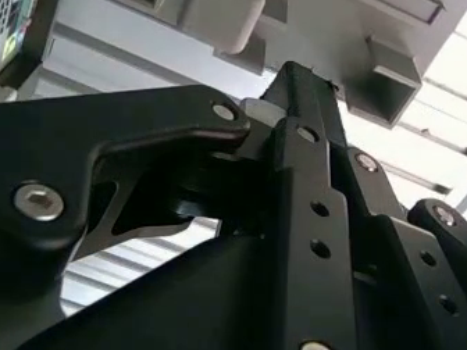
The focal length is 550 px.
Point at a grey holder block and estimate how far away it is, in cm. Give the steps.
Pixel: (381, 96)
Opposite edges: (369, 118), (399, 51)
Apparent span = √((399 - 369)² + (118 - 51)²) = 73 px
True span ≈ 4.9 cm
Depth = focal length · true span / apparent span = 550 · 4.9 / 73 = 36.9 cm
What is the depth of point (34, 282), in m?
0.072
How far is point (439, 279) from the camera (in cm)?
9.1
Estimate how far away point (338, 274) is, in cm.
8.2
